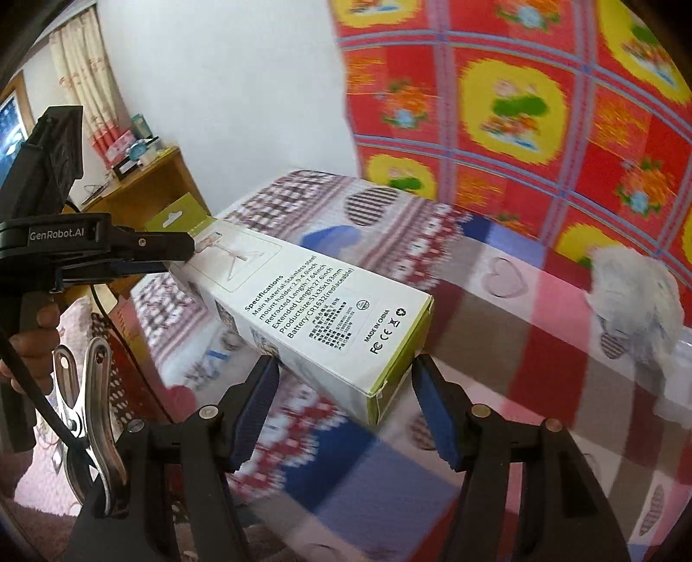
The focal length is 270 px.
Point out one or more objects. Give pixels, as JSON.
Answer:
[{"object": "crumpled white paper wad", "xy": [635, 303]}]

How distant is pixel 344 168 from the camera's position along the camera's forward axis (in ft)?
1.36

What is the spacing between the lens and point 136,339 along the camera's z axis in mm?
1275

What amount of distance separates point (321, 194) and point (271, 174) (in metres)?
0.27

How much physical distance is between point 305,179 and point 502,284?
352mm

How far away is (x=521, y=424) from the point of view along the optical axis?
6.6 cm

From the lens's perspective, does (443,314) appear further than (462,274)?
No

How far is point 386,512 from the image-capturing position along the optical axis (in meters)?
0.13

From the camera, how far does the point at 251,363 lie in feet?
0.75

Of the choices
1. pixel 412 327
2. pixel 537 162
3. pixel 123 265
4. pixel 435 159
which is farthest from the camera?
pixel 435 159

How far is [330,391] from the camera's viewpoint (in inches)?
4.03

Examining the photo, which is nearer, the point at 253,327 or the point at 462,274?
the point at 253,327

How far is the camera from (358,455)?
166mm

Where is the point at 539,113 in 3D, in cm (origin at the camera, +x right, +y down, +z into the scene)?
(18.5, -17.0, 16.1)

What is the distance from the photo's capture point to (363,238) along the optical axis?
312 mm

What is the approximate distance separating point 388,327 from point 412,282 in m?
0.17

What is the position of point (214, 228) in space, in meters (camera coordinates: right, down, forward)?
(-0.092, -0.043, 0.167)

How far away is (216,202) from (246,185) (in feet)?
1.29
